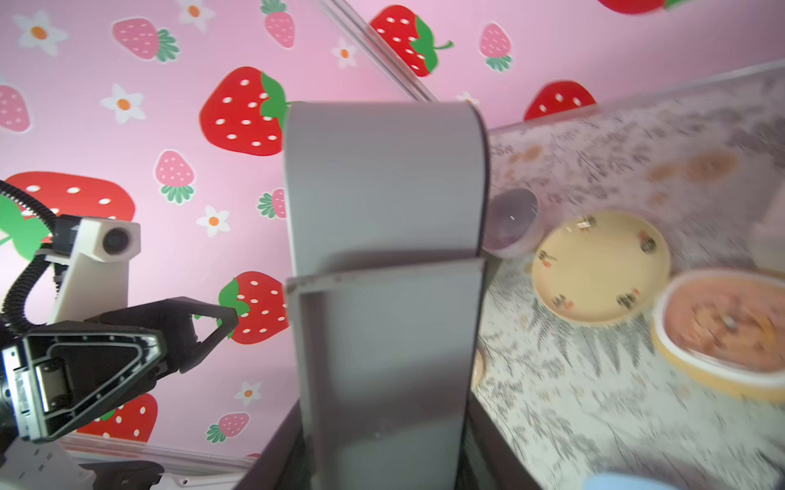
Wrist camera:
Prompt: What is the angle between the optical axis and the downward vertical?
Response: 62°

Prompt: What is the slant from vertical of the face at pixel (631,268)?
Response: 86°

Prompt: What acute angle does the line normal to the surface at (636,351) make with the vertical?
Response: 0°

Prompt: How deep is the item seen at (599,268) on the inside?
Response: 0.5 in

